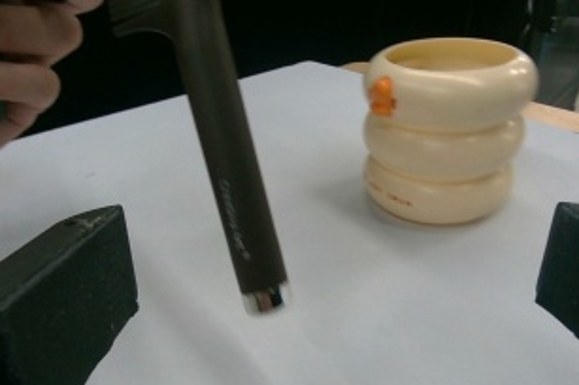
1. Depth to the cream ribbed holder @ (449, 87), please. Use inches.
8.6 in
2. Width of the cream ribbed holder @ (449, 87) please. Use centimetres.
9.6 cm
